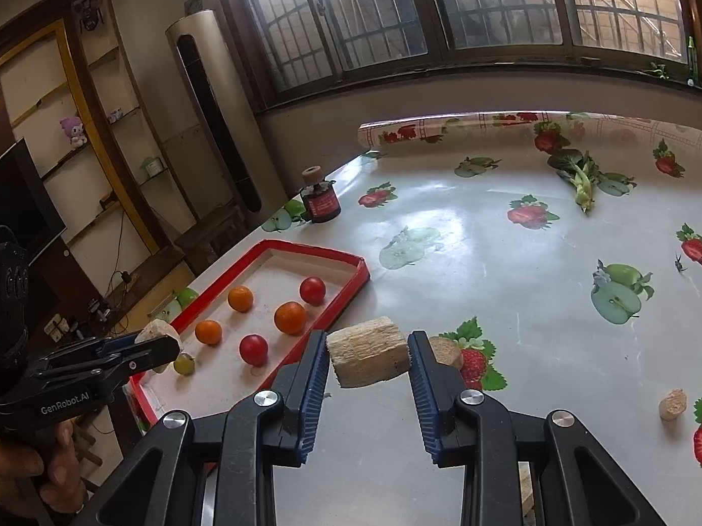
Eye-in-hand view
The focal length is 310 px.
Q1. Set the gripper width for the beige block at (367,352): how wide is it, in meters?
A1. 0.026 meters.

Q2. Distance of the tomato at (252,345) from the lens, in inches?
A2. 11.9 inches.

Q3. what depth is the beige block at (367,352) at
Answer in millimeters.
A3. 105 millimeters.

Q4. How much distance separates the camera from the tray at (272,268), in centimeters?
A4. 45.9 centimeters.

